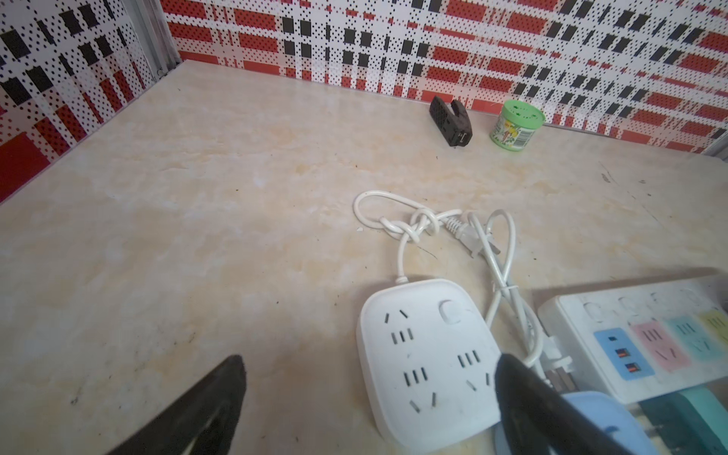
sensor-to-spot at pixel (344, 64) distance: 51 cm.
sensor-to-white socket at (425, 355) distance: 18 cm.
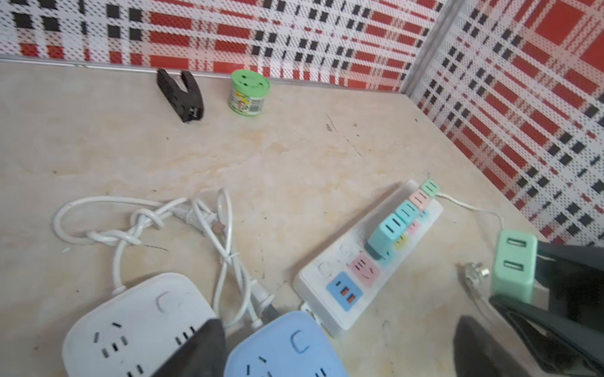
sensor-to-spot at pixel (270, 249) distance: 39 cm.
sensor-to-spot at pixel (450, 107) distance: 83 cm.
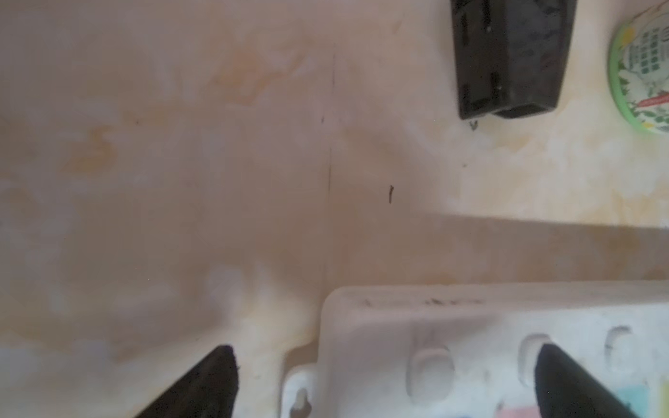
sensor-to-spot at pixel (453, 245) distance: 13 cm.
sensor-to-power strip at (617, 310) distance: 12 cm.
